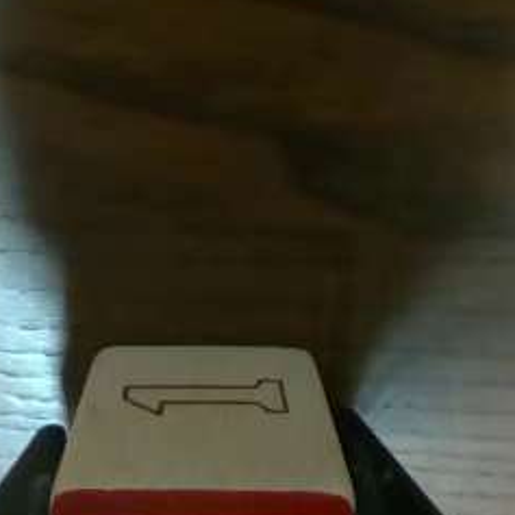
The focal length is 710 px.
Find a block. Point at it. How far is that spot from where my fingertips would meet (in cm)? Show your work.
Where the fingertips would meet: at (176, 481), depth ≈ 9.5 cm
Block: at (201, 505), depth ≈ 7.0 cm
Forward = object depth - fingertip depth = 7.0 - 9.5 = -2.5 cm
Right of the fingertips ≈ 0.2 cm
Down from the fingertips ≈ -0.7 cm
Distance = sqrt(forward^2 + right^2 + down^2) = sqrt((-2.5)^2 + 0.2^2 + (-0.7)^2) = 2.6 cm
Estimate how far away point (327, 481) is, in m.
0.071
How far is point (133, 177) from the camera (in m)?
0.084
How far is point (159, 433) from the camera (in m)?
0.078
